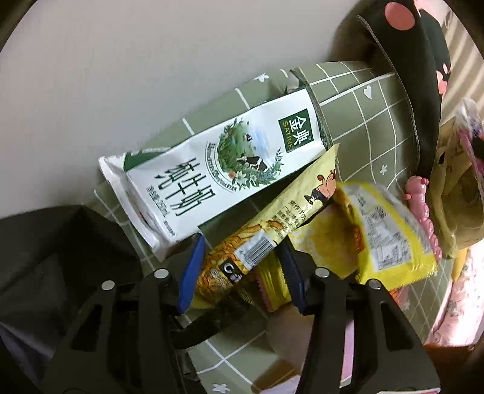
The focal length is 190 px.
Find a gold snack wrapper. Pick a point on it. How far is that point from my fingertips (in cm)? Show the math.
Where the fingertips would meet: pixel (240, 242), depth ≈ 13.1 cm
Gold snack wrapper: pixel (226, 264), depth ≈ 9.8 cm
Ahead = object depth − fingertip depth = 9.8 − 13.1 = -3.3 cm
Right of the fingertips ≈ -0.8 cm
Down from the fingertips ≈ 0.4 cm
Distance = √(ahead² + right² + down²) = √((-3.3)² + (-0.8)² + 0.4²) = 3.4 cm
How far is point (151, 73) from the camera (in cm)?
8.4
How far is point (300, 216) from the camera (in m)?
0.10
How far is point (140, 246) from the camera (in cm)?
12.4
